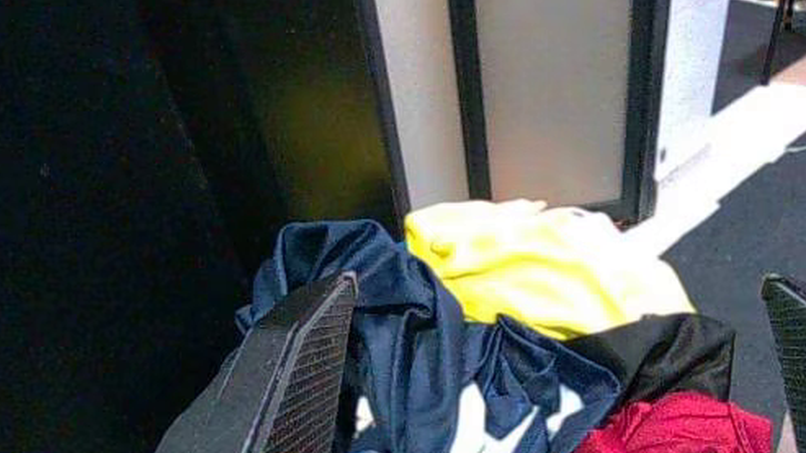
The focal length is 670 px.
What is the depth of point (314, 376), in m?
0.09
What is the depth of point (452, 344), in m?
0.39
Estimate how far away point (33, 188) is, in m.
0.36
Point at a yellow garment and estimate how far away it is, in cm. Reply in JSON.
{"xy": [555, 269], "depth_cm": 43.4}
